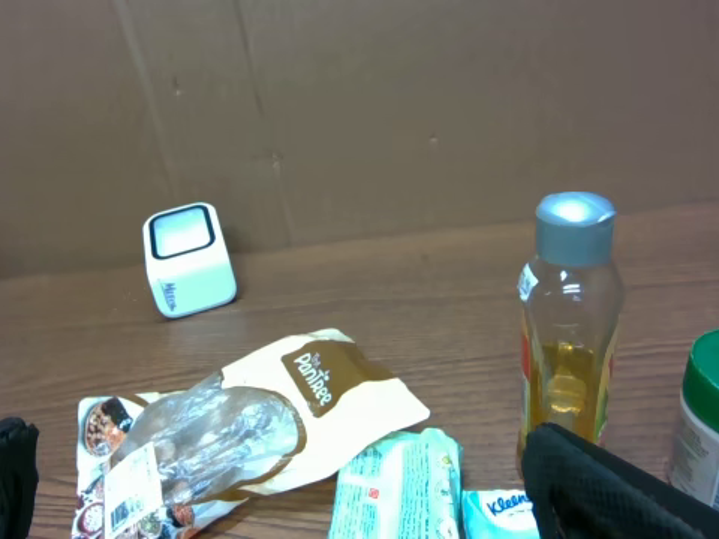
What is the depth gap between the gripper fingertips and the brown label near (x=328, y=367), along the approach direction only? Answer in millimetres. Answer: 216
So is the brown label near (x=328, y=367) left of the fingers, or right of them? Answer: right
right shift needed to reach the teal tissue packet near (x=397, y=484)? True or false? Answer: true
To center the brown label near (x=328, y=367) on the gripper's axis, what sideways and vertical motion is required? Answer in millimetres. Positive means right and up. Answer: 25, -139
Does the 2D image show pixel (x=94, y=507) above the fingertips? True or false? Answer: false
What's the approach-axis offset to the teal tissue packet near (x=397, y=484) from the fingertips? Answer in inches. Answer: 4.7
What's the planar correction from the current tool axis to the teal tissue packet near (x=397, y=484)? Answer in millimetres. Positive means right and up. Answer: 57, -145
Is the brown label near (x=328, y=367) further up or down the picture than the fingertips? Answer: up
